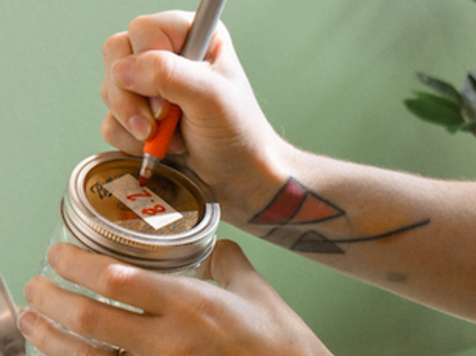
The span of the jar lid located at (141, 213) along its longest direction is 8.0 centimetres.
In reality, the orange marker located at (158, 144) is 1.2 centimetres wide.
